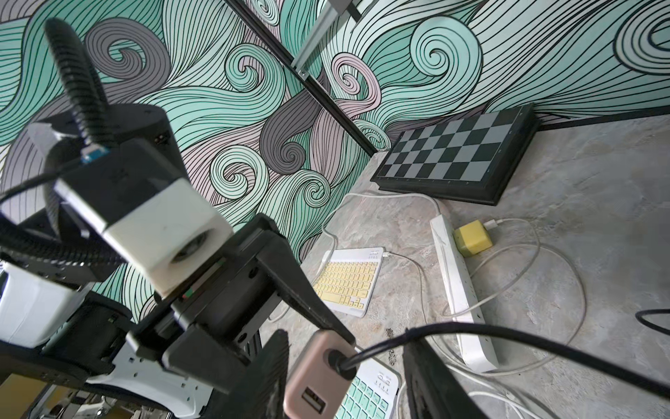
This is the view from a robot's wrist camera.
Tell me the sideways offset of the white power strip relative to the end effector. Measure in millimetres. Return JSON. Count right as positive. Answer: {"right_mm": 158}
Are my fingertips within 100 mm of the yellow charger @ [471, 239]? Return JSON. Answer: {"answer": false}
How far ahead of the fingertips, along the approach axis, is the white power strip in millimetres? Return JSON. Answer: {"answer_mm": 175}
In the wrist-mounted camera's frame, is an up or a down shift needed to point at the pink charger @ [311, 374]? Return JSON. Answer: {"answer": "down"}
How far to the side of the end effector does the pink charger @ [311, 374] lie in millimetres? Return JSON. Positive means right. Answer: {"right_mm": -16}
